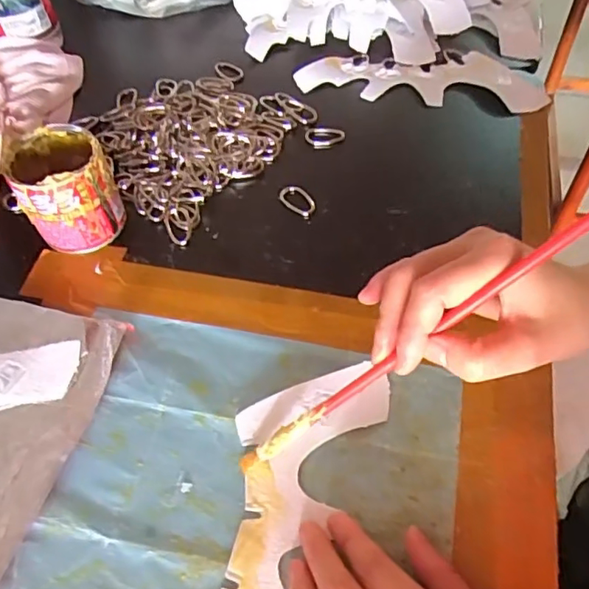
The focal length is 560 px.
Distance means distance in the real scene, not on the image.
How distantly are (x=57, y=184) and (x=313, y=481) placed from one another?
25.0 cm

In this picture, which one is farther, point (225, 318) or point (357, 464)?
point (225, 318)

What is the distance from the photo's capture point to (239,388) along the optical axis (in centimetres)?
35.6

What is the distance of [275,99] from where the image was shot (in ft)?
1.69

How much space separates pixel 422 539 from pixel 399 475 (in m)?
0.04

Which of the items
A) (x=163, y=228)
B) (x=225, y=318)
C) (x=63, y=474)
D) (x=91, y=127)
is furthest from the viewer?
(x=91, y=127)

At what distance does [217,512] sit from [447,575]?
126mm

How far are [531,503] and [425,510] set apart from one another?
6.0cm

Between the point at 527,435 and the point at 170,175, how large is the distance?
324mm

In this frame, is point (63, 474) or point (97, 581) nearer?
point (97, 581)

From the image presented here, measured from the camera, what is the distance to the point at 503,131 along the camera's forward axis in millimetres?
489

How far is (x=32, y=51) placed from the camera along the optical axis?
1.717 feet

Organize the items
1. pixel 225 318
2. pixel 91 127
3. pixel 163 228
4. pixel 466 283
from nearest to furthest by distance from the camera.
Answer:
pixel 466 283, pixel 225 318, pixel 163 228, pixel 91 127

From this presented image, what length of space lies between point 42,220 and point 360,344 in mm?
238

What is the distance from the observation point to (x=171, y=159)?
46.6 centimetres

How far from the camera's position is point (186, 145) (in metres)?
0.46

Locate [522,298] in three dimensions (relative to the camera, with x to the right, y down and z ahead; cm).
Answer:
(11.0, 0.2, 26.8)

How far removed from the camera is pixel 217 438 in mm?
339

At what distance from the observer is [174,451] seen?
0.34m

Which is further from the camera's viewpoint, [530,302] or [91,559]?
[91,559]

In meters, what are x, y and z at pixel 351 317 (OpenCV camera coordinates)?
(0.039, 0.016, 0.382)

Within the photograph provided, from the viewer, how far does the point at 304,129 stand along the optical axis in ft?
1.63

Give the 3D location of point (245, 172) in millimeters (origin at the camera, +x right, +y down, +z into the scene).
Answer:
(-40, -101, 464)
